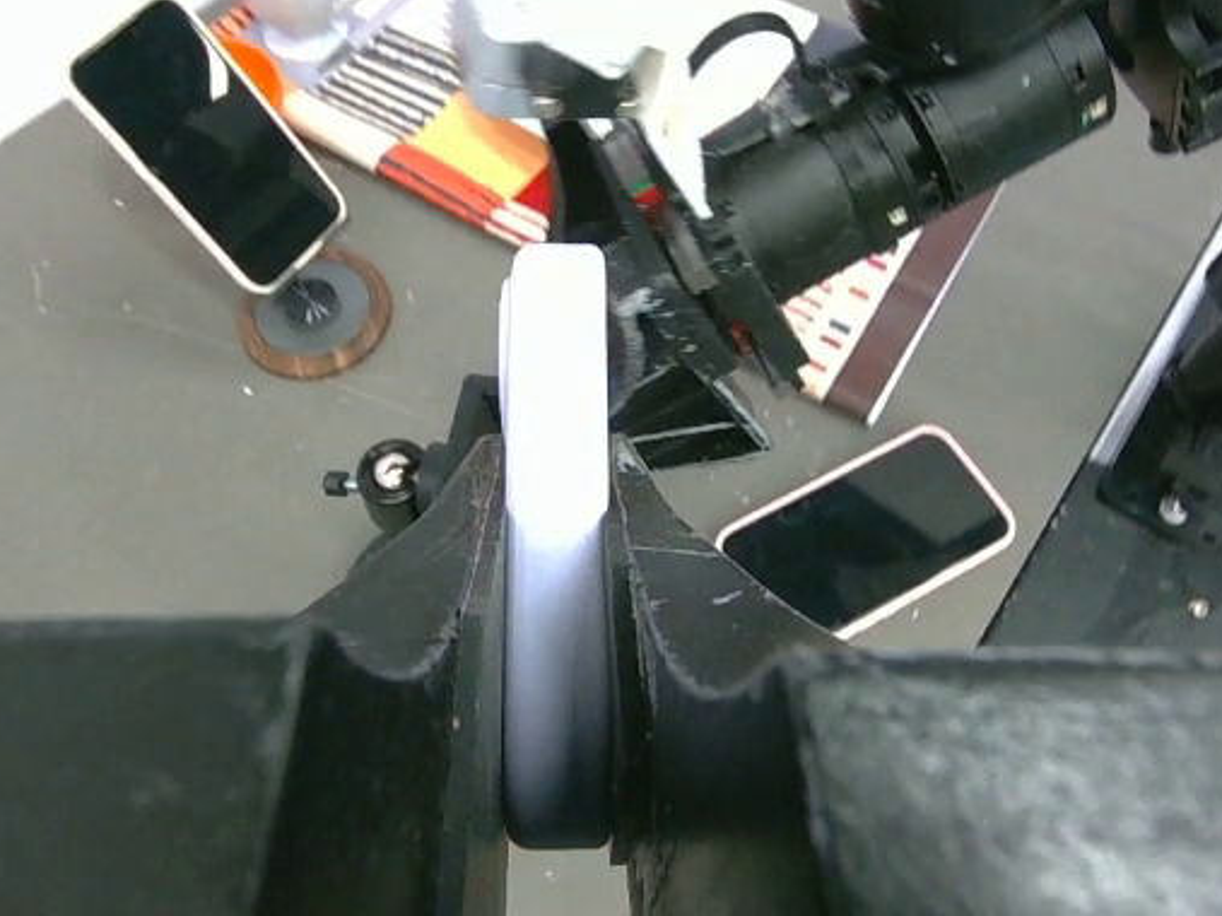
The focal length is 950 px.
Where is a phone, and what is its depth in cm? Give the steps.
Pixel: (555, 555)
Edges: (553, 246), (560, 844)
Span in pixels = sqrt((560 - 553)**2 + (844 - 246)**2) = 598 px
Physical span ~ 6.8 cm
Depth = focal length * physical span / span in pixels = 950 * 6.8 / 598 = 10.8 cm
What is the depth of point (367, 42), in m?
0.717
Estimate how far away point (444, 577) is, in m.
0.089
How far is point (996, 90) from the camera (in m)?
0.243
